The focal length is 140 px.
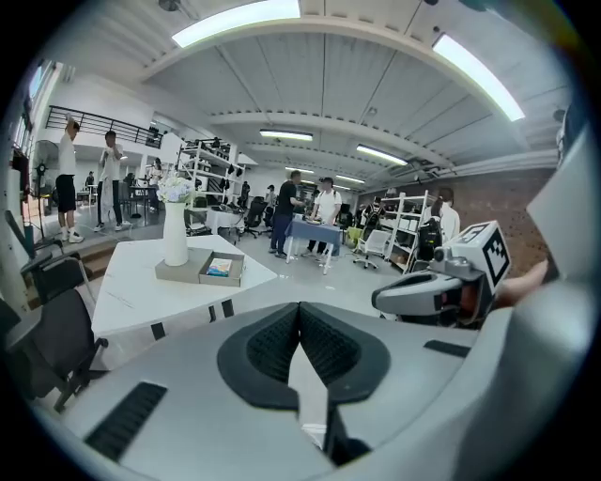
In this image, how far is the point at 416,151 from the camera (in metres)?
2.193

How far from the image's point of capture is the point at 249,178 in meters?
5.291

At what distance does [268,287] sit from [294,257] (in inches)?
45.31

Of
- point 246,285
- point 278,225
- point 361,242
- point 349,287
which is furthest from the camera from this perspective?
point 361,242

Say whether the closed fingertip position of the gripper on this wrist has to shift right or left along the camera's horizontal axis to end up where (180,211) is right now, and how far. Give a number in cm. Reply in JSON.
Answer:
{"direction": "left", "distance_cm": 45.2}

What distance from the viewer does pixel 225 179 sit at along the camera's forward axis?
3218mm

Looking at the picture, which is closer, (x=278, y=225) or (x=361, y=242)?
(x=278, y=225)

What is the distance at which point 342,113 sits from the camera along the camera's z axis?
2014mm

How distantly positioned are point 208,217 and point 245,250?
1.240 m

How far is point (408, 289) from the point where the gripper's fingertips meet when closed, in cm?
11.3

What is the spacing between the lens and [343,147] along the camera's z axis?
3.427 metres

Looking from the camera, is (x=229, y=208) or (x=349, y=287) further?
(x=229, y=208)

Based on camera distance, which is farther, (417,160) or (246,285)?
(417,160)

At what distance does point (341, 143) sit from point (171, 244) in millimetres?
4045

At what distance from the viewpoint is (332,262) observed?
9.775 ft

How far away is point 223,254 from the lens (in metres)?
0.677

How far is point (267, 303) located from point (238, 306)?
0.305 m

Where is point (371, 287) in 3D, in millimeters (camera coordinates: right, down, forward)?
(1252, 877, 2177)

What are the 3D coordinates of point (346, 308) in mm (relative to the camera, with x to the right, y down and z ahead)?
(594, 903, 1586)

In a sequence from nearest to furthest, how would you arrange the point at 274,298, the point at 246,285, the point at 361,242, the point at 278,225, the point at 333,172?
the point at 246,285
the point at 274,298
the point at 278,225
the point at 361,242
the point at 333,172

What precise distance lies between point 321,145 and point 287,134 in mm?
1420

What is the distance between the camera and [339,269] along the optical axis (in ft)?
8.857

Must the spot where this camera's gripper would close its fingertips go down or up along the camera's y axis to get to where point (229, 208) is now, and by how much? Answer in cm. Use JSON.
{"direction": "up", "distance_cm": 63.8}

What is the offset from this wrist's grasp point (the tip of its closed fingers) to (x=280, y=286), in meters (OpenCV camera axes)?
(-0.245, 0.622, 1.714)

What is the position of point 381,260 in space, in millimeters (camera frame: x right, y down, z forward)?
(2389, 714, 3662)

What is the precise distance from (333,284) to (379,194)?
4556mm

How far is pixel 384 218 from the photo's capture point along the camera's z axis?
442.3cm
